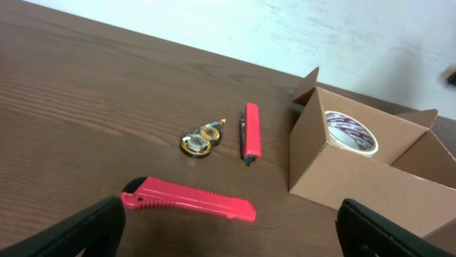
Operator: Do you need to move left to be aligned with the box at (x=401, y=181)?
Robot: No
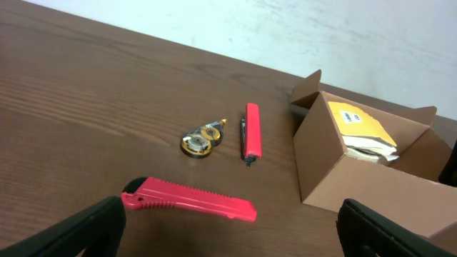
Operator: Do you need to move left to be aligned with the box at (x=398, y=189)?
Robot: No
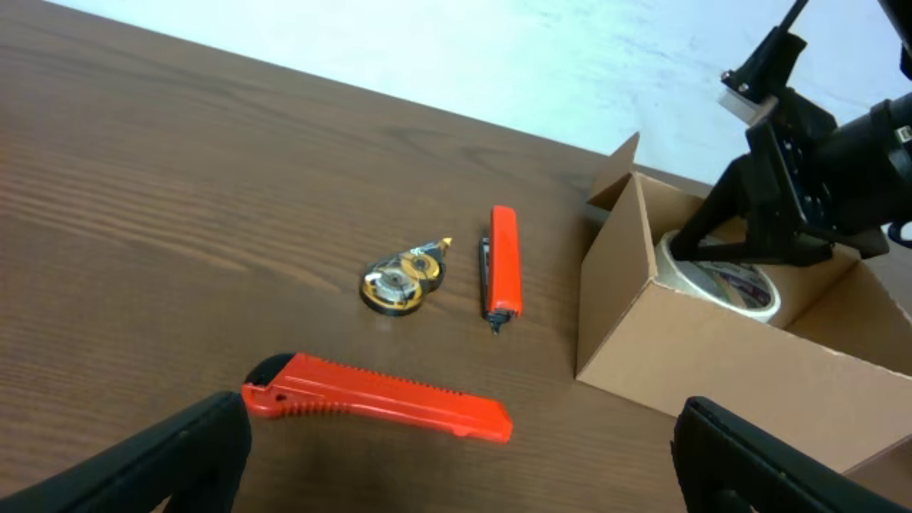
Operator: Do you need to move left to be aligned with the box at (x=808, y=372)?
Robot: No
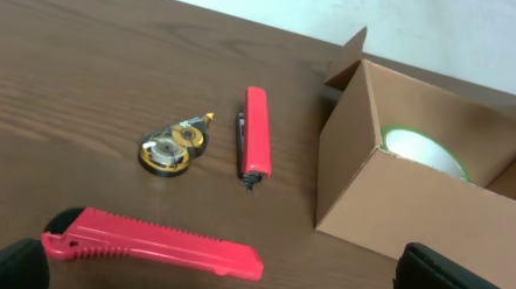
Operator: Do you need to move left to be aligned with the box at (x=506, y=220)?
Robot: No
